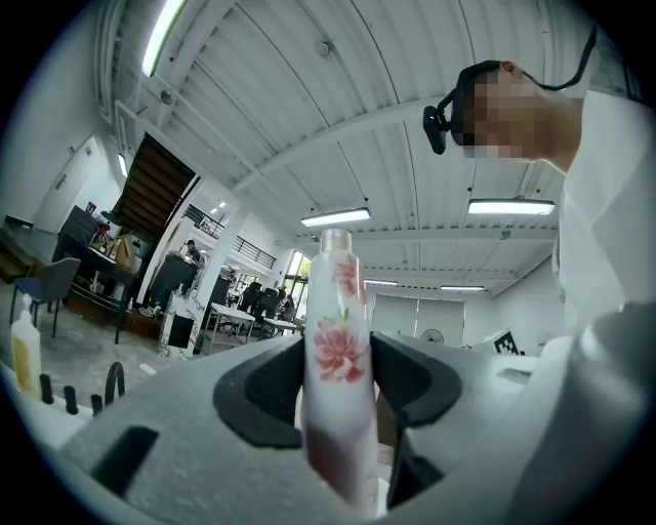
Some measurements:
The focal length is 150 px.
**Question:** If I'm looking through this camera, how far away is point (417, 247)?
**Answer:** Roughly 3.01 meters.

**Question:** At what distance from the camera does point (278, 160) appear?
**Answer:** Roughly 1.69 meters.

**Question:** Could you estimate how far point (392, 247) is from the camera?
**Answer:** Roughly 3.32 meters.

**Question:** Estimate the camera's range to point (428, 252).
**Answer:** Roughly 3.07 meters.

**Question:** How far back from the lens is point (278, 199)?
**Answer:** Roughly 2.74 meters.

**Question:** Would point (371, 191) be farther from the viewpoint than point (311, 147)? Reply YES or NO.
**Answer:** YES.

**Question:** Give me the direct distance from point (278, 199) to point (371, 191).
**Answer:** Roughly 1.73 meters.

